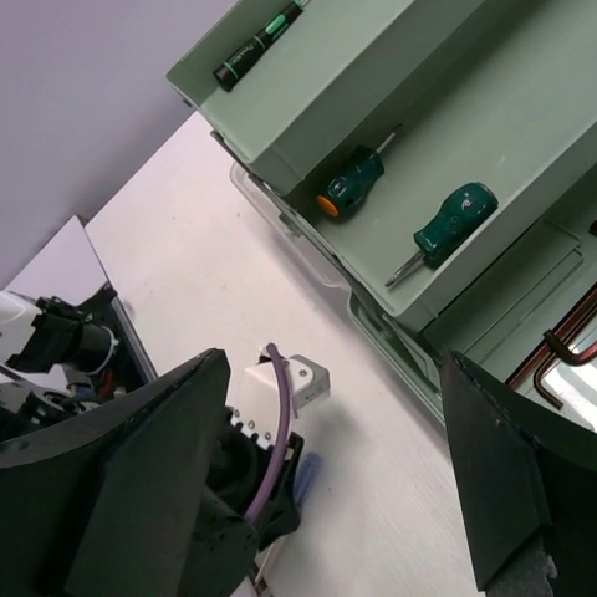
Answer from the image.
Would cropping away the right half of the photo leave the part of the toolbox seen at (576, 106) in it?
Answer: no
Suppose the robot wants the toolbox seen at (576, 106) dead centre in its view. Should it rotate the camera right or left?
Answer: right
